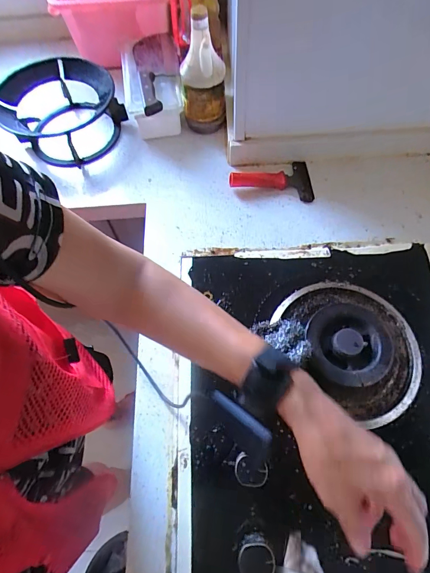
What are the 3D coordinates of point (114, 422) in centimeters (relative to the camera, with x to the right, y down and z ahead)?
(-34.8, 47.3, 118.4)

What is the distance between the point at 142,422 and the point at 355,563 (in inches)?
12.26

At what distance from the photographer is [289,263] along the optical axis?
579 millimetres

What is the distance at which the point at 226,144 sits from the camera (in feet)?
2.295

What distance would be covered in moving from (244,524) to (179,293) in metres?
0.311

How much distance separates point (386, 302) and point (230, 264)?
10.10 inches

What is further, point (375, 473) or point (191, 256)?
point (191, 256)

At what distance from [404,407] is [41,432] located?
45.1 cm

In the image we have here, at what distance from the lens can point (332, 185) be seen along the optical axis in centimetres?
66.4

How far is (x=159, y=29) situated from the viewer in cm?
70.9

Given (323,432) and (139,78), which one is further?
(139,78)

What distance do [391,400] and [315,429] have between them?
0.273 meters

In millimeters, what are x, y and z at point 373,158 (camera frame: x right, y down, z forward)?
(311, -251, 669)

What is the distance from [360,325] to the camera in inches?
19.57

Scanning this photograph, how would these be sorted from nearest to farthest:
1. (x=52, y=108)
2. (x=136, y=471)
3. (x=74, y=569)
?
(x=136, y=471), (x=52, y=108), (x=74, y=569)

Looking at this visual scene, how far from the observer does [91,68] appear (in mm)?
678

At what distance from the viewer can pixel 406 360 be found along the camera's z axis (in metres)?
0.501

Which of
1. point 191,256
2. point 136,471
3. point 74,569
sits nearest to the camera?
point 136,471

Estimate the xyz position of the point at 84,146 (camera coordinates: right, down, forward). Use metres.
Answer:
(-0.303, -0.325, 0.790)

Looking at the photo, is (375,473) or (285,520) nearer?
(375,473)

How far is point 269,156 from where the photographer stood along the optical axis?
2.168 ft

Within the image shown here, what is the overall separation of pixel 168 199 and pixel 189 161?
0.103m

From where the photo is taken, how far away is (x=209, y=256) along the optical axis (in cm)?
59.5
